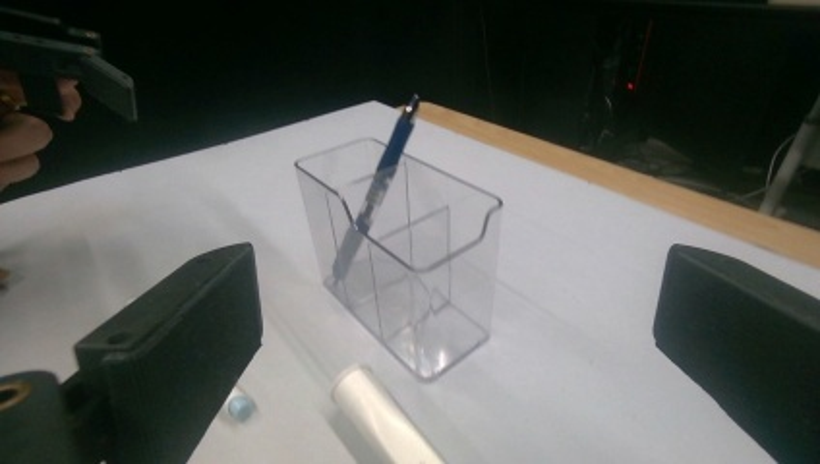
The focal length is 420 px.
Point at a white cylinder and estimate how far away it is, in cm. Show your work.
Location: (362, 399)
Edge pixels: (366, 437), (399, 411)
Size in the image = √((399 − 366)² + (437 − 411)²) = 42 px
Actual size ≈ 2.0 cm
Distance = focal length × actual size / size in the image = 420 × 2.0 / 42 = 20.0 cm
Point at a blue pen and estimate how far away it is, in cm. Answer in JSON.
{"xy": [385, 169], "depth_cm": 27.2}
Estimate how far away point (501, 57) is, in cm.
156.1
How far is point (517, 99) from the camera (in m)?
1.711
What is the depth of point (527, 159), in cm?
53.9
